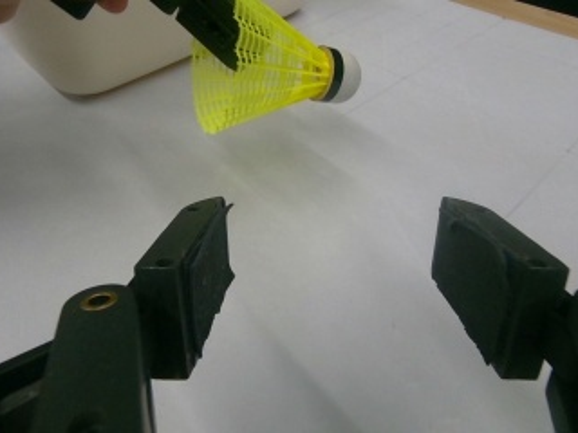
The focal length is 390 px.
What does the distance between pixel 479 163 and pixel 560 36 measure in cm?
19.7

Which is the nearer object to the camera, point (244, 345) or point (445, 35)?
point (244, 345)

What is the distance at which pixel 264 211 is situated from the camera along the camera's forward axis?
20.6cm

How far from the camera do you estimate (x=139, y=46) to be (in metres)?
0.27

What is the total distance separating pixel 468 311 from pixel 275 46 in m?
0.14

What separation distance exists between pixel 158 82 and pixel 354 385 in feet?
0.83

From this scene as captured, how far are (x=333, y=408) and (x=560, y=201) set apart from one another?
0.16m

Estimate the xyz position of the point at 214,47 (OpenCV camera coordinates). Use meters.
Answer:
(-0.034, -0.076, 0.178)

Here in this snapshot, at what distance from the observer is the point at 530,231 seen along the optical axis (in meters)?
0.19

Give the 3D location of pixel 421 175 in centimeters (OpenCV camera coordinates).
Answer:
(7.5, -2.3, 21.8)

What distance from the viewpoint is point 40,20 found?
0.776ft

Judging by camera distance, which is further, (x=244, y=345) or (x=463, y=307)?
(x=244, y=345)

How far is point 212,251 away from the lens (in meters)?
0.09

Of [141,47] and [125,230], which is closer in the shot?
[125,230]

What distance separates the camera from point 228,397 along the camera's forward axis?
0.14 meters

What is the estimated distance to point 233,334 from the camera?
0.530ft

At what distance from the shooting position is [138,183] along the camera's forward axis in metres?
0.22

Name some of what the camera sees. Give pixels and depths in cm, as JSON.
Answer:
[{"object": "bin", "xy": [89, 60], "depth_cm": 25.9}, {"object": "shuttlecock", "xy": [270, 60], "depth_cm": 18.0}]
